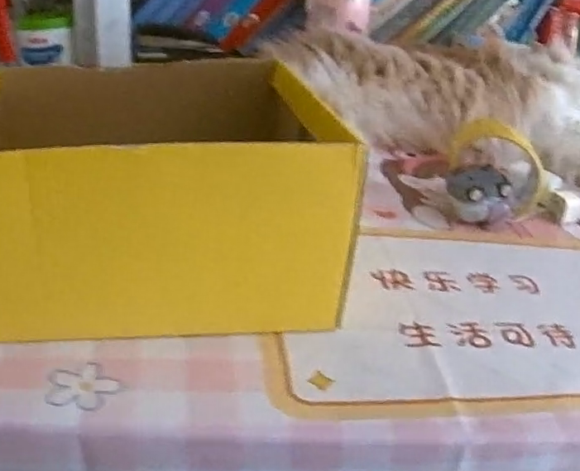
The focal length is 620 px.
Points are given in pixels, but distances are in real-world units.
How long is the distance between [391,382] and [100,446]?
0.162 m

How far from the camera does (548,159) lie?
0.701 metres

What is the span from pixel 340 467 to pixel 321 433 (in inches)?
0.87

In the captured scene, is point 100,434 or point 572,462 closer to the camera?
point 100,434

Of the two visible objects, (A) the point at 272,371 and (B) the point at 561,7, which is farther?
(B) the point at 561,7

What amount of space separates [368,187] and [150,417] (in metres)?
0.352

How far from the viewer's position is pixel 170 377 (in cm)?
31.8

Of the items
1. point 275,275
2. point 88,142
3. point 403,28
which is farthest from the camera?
point 403,28

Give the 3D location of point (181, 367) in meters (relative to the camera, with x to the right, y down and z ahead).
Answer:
(-0.058, 0.071, 0.327)

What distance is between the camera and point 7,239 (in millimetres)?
294

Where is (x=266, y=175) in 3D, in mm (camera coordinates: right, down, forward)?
(-11, -30, 310)

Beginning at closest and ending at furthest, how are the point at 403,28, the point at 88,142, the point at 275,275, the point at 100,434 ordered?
the point at 100,434
the point at 275,275
the point at 88,142
the point at 403,28

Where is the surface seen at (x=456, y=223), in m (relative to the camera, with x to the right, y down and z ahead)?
(0.148, -0.014, 0.537)

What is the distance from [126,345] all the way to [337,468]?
136 millimetres

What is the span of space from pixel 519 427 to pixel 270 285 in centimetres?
16.1

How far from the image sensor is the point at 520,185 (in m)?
0.544

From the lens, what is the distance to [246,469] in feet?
0.964

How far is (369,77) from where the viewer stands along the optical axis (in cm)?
66.1

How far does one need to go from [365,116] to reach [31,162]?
448 mm

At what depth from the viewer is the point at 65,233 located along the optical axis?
30.1cm

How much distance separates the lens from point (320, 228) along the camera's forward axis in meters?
0.333

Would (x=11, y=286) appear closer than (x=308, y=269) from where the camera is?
Yes

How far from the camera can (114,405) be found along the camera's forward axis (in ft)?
0.962
